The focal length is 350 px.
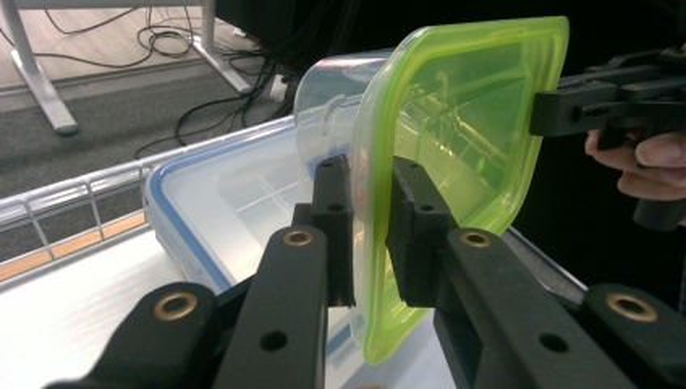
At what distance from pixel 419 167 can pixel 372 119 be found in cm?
2.3

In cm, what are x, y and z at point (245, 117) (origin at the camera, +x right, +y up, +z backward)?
(-45.6, 35.9, -163.3)

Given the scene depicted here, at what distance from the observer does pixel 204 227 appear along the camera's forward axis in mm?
160

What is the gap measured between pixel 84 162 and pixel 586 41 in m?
1.620

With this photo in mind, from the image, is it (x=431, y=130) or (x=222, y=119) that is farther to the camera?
(x=222, y=119)

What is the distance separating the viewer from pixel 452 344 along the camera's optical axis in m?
0.075

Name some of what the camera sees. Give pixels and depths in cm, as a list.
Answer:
- blue-rimmed box [211, 213]: 16.6 cm

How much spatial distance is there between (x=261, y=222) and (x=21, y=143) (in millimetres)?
1454

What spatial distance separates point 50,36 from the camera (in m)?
1.579

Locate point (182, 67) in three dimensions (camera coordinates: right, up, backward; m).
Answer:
(-0.804, 0.635, -1.742)

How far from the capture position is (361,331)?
0.138 meters

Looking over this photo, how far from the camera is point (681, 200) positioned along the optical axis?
0.233 m

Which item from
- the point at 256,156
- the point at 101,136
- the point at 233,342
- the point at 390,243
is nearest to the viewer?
the point at 233,342

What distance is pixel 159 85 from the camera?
159.3cm

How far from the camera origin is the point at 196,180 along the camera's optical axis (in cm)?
17.5

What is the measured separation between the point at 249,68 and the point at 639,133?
75.87 inches

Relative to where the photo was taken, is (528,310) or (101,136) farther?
(101,136)

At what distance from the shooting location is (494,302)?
6.0cm
